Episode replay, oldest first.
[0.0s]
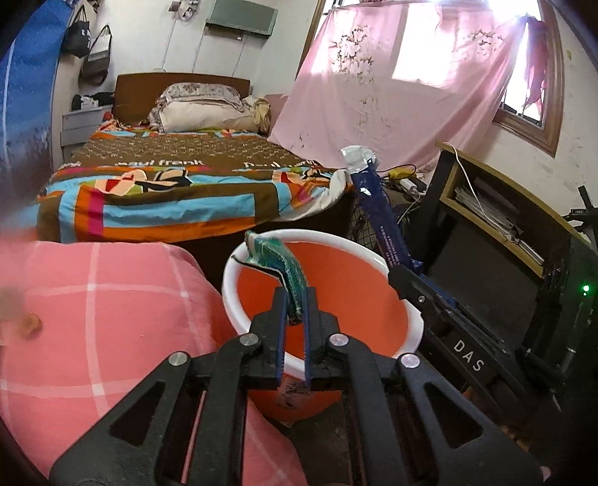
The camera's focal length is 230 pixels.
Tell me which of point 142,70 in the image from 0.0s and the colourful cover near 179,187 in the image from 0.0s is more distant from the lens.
point 142,70 in the image from 0.0s
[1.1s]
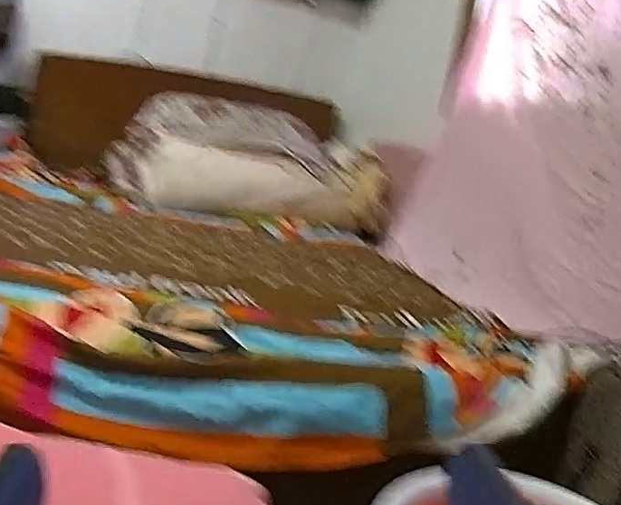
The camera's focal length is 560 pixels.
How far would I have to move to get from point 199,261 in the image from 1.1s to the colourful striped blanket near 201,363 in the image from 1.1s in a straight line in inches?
27.6 inches
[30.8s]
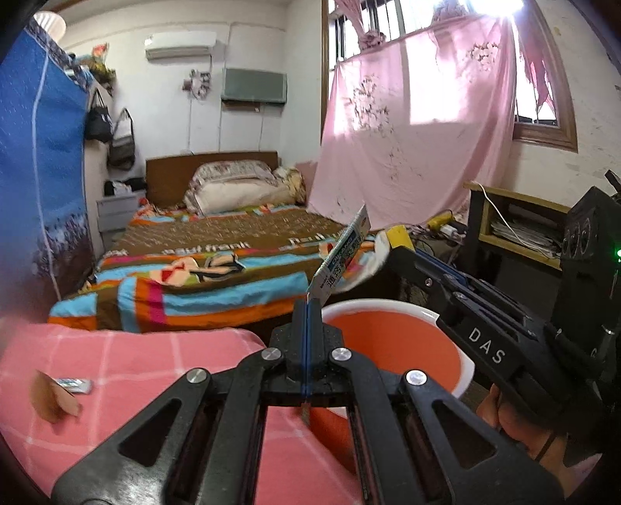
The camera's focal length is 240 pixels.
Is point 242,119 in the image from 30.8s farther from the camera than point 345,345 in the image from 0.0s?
yep
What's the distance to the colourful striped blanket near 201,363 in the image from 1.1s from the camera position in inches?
24.8 inches
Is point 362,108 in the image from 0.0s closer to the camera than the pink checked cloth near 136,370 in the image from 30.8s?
nope
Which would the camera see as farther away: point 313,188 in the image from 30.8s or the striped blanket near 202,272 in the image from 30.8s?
point 313,188 in the image from 30.8s
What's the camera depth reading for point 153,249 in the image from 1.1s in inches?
52.3 inches
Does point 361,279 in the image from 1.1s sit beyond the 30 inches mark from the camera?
yep
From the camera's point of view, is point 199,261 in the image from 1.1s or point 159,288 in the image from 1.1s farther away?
point 199,261 in the image from 1.1s
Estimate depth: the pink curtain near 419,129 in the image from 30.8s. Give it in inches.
39.1 inches
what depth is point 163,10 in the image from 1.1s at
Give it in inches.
92.4 inches
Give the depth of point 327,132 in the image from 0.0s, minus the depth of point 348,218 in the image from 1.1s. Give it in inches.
-35.7 inches
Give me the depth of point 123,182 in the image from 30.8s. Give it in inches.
65.8 inches
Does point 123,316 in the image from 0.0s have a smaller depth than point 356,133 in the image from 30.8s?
yep
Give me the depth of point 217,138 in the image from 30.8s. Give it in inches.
86.7 inches
